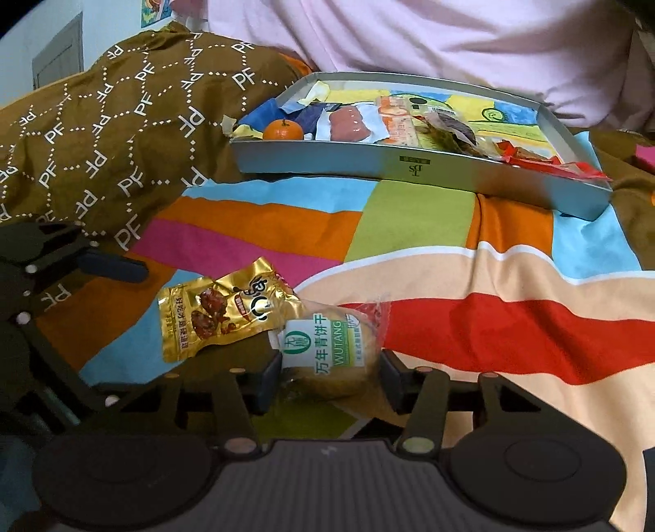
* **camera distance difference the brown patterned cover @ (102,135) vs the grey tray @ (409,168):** 0.06 metres
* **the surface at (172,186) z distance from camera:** 0.29 metres
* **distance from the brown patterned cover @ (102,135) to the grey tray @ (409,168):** 0.38 metres
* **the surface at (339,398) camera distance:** 0.15 metres
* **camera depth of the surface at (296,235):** 0.22 metres
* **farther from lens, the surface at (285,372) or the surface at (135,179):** The surface at (135,179)
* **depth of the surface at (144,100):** 0.29 metres
